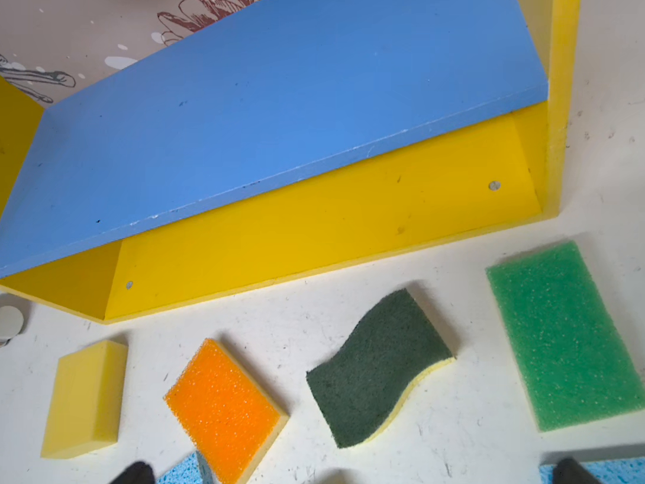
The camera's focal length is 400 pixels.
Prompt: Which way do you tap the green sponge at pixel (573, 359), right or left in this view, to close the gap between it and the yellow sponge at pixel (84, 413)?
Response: Left

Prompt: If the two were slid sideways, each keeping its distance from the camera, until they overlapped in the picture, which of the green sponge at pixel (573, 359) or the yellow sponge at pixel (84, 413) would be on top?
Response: The green sponge

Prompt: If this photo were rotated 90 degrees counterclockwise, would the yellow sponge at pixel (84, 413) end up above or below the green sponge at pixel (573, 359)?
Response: Below

